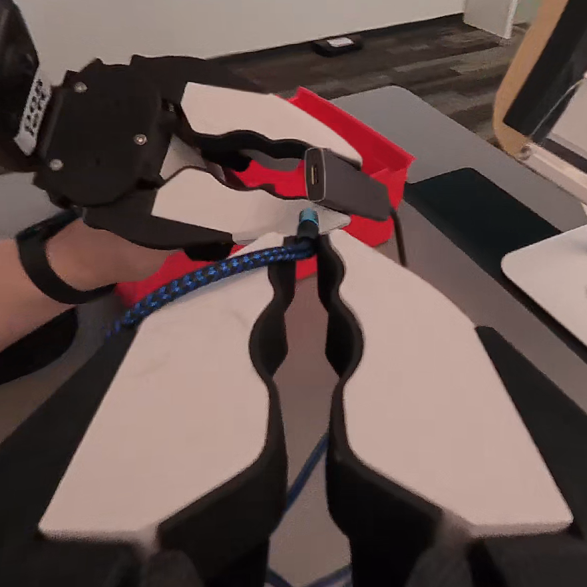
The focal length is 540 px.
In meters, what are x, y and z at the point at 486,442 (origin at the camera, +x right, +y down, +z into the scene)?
(0.027, 0.020, 0.075)

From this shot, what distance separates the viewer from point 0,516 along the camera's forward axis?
68mm

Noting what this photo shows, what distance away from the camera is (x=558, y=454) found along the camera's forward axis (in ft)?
0.239

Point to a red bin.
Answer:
(359, 143)

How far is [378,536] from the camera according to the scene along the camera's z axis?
7.3 centimetres

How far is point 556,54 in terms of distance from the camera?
1.397ft

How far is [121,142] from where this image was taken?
0.255m

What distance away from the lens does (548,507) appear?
2.62 inches

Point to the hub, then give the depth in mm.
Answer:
(355,185), 231 mm

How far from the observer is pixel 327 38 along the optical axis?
312.3 cm

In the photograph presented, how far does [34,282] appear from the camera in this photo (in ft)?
1.197

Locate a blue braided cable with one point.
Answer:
[200, 281]
